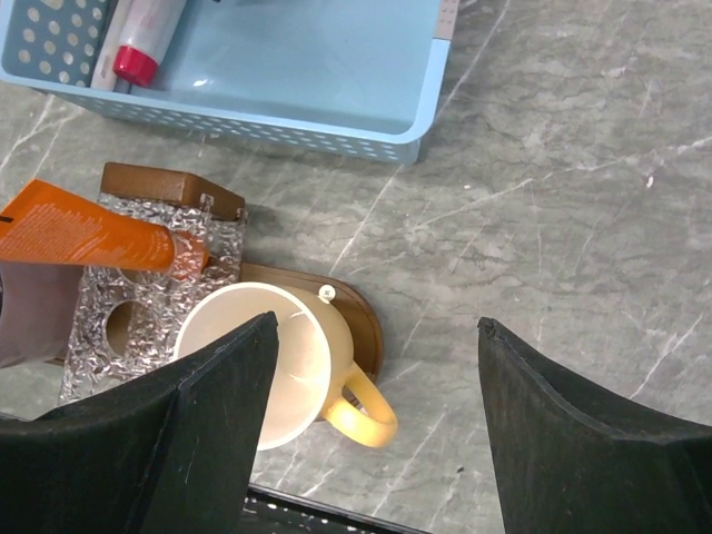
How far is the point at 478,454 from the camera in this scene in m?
0.34

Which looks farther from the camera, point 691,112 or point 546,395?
point 691,112

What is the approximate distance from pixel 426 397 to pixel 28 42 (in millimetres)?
370

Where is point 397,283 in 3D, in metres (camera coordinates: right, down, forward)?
(0.032, 0.012, 0.357)

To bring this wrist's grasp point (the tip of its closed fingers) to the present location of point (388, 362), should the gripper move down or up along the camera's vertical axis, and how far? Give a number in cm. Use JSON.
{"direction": "down", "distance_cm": 5.2}

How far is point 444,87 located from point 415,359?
0.20 m

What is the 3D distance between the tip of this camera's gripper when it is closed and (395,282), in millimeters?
210

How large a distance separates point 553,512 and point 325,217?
31.0 centimetres

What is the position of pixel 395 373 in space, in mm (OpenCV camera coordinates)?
(30, 78, 353)

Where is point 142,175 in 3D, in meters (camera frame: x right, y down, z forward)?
(-0.125, -0.054, 0.293)

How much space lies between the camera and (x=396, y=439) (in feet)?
1.15

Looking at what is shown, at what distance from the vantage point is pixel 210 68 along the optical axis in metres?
0.39

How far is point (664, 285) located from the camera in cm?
32.2

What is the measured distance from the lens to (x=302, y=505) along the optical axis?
361 mm

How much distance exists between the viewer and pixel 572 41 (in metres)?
0.34

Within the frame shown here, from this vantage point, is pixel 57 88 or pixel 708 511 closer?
pixel 708 511

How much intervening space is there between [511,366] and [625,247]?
279mm

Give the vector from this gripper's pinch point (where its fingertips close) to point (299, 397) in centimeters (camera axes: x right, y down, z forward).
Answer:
(-3.5, 5.1, 10.9)

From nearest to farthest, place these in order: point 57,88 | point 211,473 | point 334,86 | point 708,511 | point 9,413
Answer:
point 708,511 < point 211,473 < point 57,88 < point 334,86 < point 9,413

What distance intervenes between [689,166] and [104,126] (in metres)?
0.45

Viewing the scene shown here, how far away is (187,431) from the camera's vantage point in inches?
3.47

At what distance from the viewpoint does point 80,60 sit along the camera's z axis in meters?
0.38

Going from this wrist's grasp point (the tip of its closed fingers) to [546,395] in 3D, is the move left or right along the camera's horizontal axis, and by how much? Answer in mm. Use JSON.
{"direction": "right", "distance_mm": 28}

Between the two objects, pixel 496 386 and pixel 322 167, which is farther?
pixel 322 167

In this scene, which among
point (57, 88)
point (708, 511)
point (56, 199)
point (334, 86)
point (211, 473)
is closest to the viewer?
point (708, 511)

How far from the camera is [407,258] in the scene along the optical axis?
0.36 m

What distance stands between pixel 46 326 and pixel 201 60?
8.97 inches
